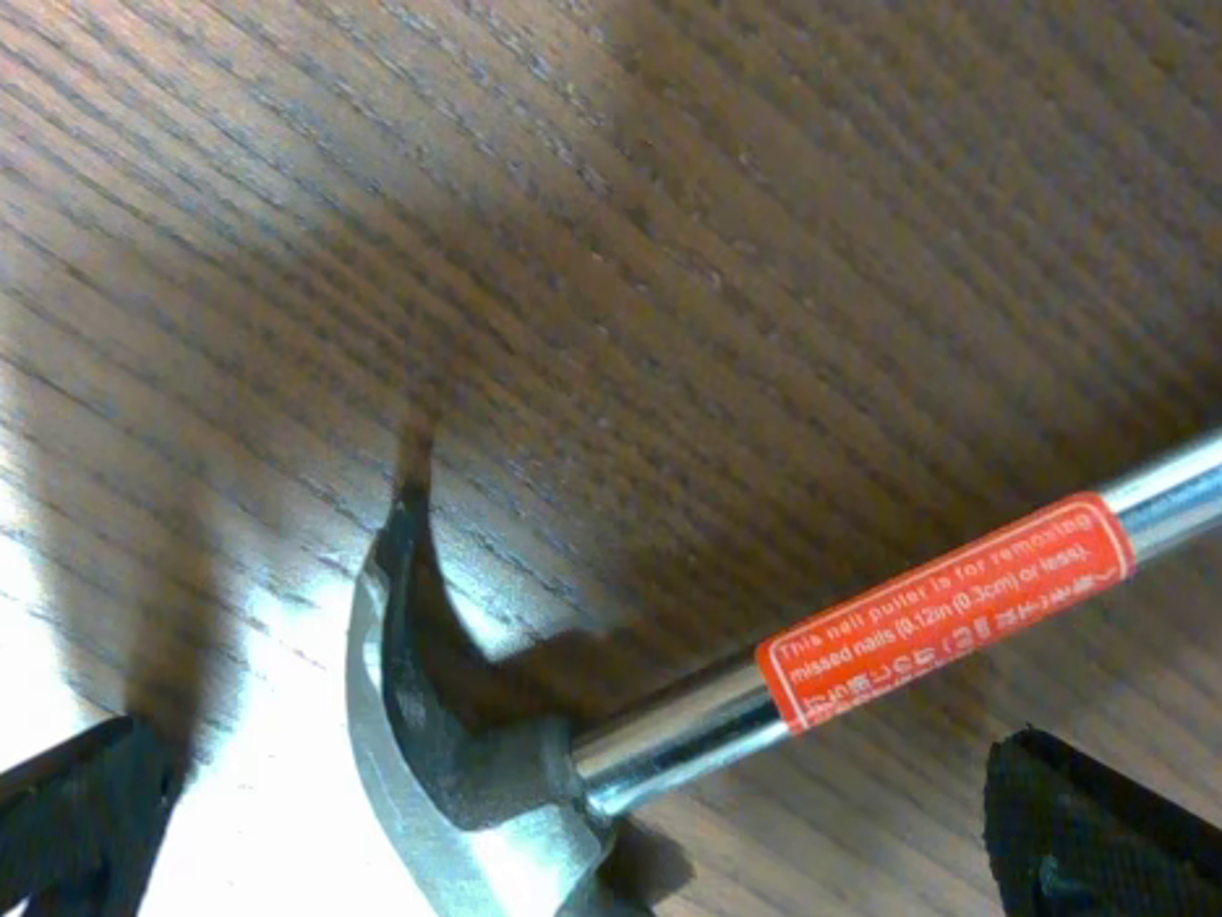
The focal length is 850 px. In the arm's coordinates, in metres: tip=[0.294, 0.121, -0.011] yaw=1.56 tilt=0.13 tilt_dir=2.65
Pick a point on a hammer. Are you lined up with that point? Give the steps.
Hammer: pixel (500, 800)
Going straight down, the gripper lands at: (569, 773)
Gap right in the picture: about -0.007 m
Gap up in the picture: about 0.005 m, after correcting for the viewing angle (in raw pixels, the point is below the landing spot)
Picture right, in the arm's axes = (cos(yaw), sin(yaw)) = (cos(1.56), sin(1.56)) = (0.011, 1.000)
Picture up, in the arm's axes = (-sin(yaw), cos(yaw)) = (-1.000, 0.011)
Move = gap right * picture right + gap up * picture up = -0.007 * (0.011, 1.000) + 0.005 * (-1.000, 0.011) = (-0.005, -0.007) m
New position = tip + move = (0.294, 0.121) + (-0.005, -0.007) = (0.289, 0.114) m
Distance to move = sqrt((-0.005)^2 + (-0.007)^2) = 0.009 m
Lined up (within 0.02 m)? 0.009 < 0.02, so yes
